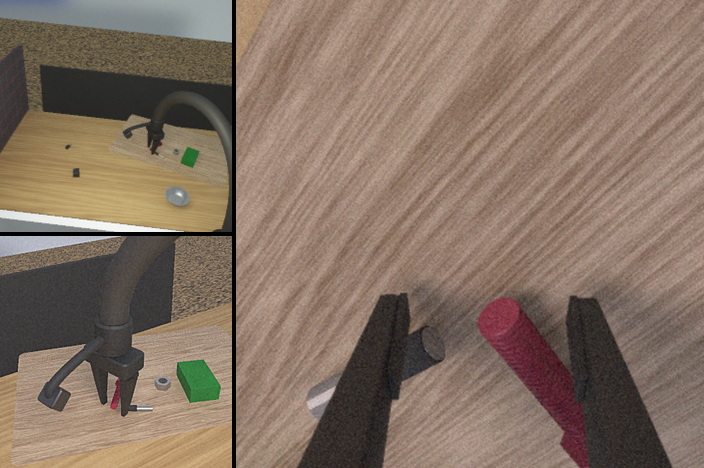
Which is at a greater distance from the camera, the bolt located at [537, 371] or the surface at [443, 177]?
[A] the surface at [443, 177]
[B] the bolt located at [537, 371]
B

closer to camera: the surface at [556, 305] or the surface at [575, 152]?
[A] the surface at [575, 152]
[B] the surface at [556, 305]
A

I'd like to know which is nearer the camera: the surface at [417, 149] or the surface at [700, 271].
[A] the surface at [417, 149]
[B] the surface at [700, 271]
A

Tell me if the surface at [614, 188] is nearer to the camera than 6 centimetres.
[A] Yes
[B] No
B

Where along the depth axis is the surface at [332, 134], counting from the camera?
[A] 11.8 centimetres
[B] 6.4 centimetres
A

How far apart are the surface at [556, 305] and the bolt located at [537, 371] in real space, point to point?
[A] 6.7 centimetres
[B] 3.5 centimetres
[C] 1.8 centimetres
C

